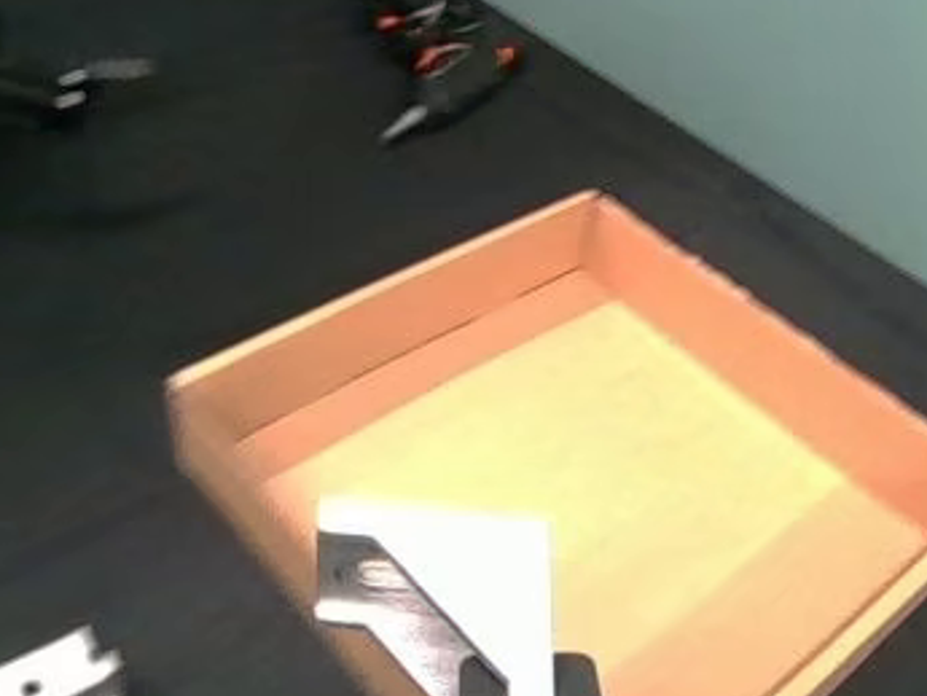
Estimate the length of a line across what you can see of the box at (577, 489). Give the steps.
Physical size ≈ 20.4 cm
Edges: (322, 309), (842, 676)
Size in pixels = √((842 − 322)² + (676 − 309)²) = 636 px
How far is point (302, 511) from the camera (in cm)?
36.0
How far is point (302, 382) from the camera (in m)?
0.386
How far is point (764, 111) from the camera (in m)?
0.871
